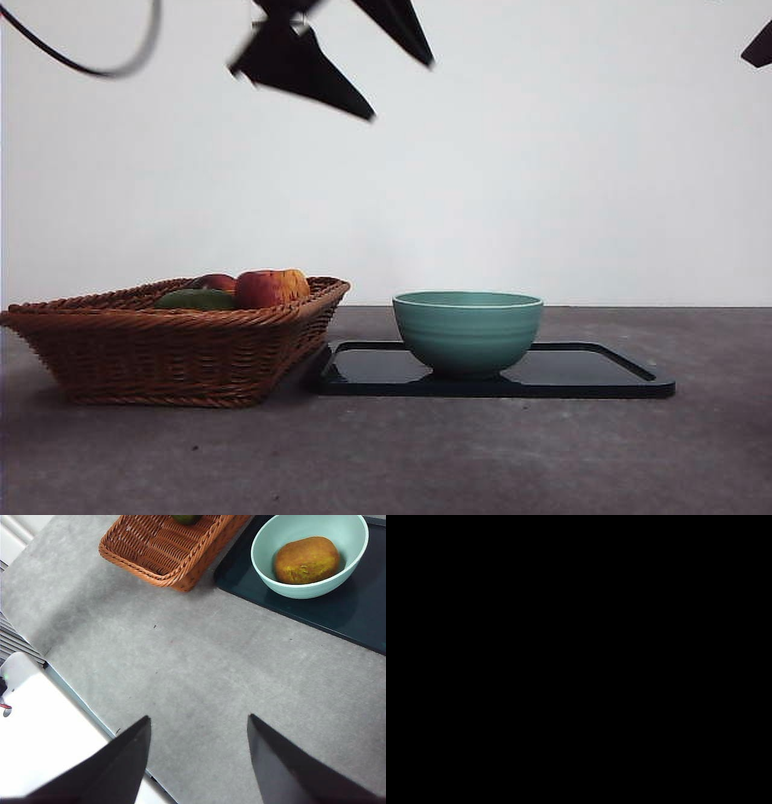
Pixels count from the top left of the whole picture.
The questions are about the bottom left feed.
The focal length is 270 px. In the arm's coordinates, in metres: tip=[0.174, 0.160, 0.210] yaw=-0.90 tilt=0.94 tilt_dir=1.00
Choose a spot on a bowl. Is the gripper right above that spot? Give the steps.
Bowl: at (265, 542)
Where the gripper would land: (272, 770)
Offset right in the image ≈ 0.034 m (measured in the arm's xy plane; from this camera angle, the point appears left of the landing spot)
Offset up in the image ≈ 0.253 m
Image right, in the arm's axes = (cos(yaw), sin(yaw)) = (cos(-0.90), sin(-0.90)) = (0.622, -0.783)
Image up, in the arm's axes = (-sin(yaw), cos(yaw)) = (0.783, 0.622)
Move = offset right × image right + offset up × image up = 0.034 × (0.622, -0.783) + 0.253 × (0.783, 0.622) = (0.219, 0.131) m
Goal = tip + move = (0.174, 0.160) + (0.219, 0.131) = (0.393, 0.291) m
Distance to move = √(0.219² + 0.131²) = 0.255 m
Lined up (within 0.02 m)? 0.255 ≥ 0.02, so no
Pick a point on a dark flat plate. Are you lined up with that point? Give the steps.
Dark flat plate: at (355, 611)
Where the gripper would land: (272, 770)
Offset right in the image ≈ 0.113 m
Offset up in the image ≈ 0.160 m
Image right, in the arm's axes = (cos(yaw), sin(yaw)) = (cos(-0.90), sin(-0.90)) = (0.622, -0.783)
Image up, in the arm's axes = (-sin(yaw), cos(yaw)) = (0.783, 0.622)
Move = offset right × image right + offset up × image up = 0.113 × (0.622, -0.783) + 0.160 × (0.783, 0.622) = (0.196, 0.011) m
Goal = tip + move = (0.174, 0.160) + (0.196, 0.011) = (0.370, 0.171) m
Distance to move = √(0.196² + 0.011²) = 0.196 m
Lined up (within 0.02 m)? 0.196 ≥ 0.02, so no
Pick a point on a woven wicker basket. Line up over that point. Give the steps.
Woven wicker basket: at (163, 551)
Where the gripper would land: (272, 770)
Offset right in the image ≈ -0.131 m
Offset up in the image ≈ 0.342 m
Image right, in the arm's axes = (cos(yaw), sin(yaw)) = (cos(-0.90), sin(-0.90)) = (0.622, -0.783)
Image up, in the arm's axes = (-sin(yaw), cos(yaw)) = (0.783, 0.622)
Move = offset right × image right + offset up × image up = -0.131 × (0.622, -0.783) + 0.342 × (0.783, 0.622) = (0.186, 0.315) m
Goal = tip + move = (0.174, 0.160) + (0.186, 0.315) = (0.360, 0.475) m
Distance to move = √(0.186² + 0.315²) = 0.366 m
Already lined up (within 0.02 m)? 0.366 ≥ 0.02, so no
